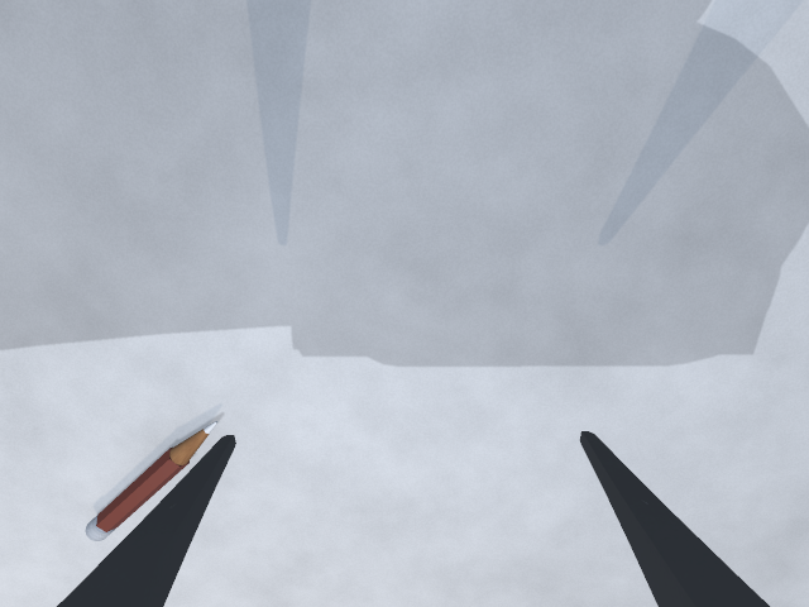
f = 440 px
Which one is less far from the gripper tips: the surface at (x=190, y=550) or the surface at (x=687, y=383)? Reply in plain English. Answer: From the fingertips, the nearer of the surface at (x=190, y=550) and the surface at (x=687, y=383) is the surface at (x=687, y=383).
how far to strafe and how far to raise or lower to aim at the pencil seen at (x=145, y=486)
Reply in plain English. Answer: For a straight-on approach to the pencil seen at (x=145, y=486), shift the end effector 112 millimeters left and 57 millimeters down.
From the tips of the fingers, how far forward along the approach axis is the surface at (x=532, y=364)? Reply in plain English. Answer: Along the gripper's pointing direction, the surface at (x=532, y=364) lies ahead of the fingertips by 47 millimeters.
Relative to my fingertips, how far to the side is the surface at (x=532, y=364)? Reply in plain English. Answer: In the left-right direction, the surface at (x=532, y=364) is displaced from the claw by 51 millimeters right.
